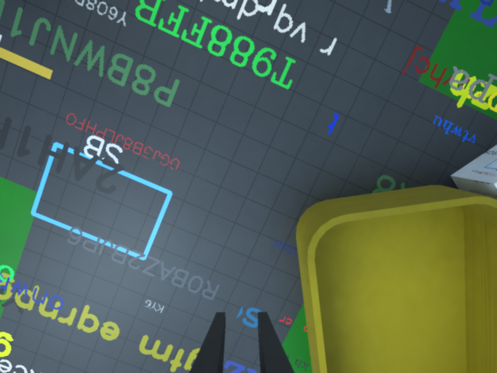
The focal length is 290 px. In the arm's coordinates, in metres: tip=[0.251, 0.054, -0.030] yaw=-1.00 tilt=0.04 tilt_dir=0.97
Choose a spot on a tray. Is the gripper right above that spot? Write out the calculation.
Tray: at (401, 282)
Spot straight below the gripper: (243, 261)
Error right in the picture ≈ 0.111 m
Error up in the picture ≈ -0.013 m
Picture right, in the arm's axes = (cos(yaw), sin(yaw)) = (cos(-1.00), sin(-1.00)) = (0.540, -0.841)
Picture up, in the arm's axes = (-sin(yaw), cos(yaw)) = (0.841, 0.540)
Move = error right · picture right + error up · picture up = 0.111 · (0.540, -0.841) + (-0.013) · (0.841, 0.540) = (0.049, -0.100) m
Goal = tip + move = (0.251, 0.054) + (0.049, -0.100) = (0.300, -0.046) m
Length of the move = √(0.049² + (-0.100)²) = 0.111 m
Lined up (within 0.02 m)? 0.111 ≥ 0.02, so no
